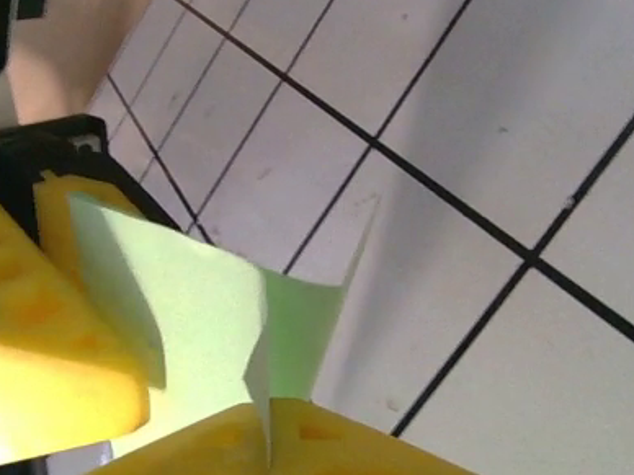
Prompt: is the surface at column 178, row 244 nearer to camera compared to the surface at column 442, row 444
Return JSON.
Response: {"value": true}

Prompt: Would you say the surface at column 201, row 234 or the surface at column 389, row 201 is farther from the camera? Return JSON.
Response: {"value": "surface at column 201, row 234"}

Prompt: From where this photo was taken, how far away is the surface at column 397, row 139, in cm? Return JSON.
Response: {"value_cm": 28.0}

Prompt: Estimate the distance between the camera and the surface at column 129, row 356. (Unit: cm) Return JSON.
Response: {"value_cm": 12.5}

Prompt: How far does the camera sit from the surface at column 198, row 381, in cm? Return JSON.
Response: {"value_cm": 12.6}

Prompt: how far between the surface at column 178, row 244 and the surface at column 201, row 234
(Unit: cm) Return JSON.
Response: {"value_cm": 25.8}

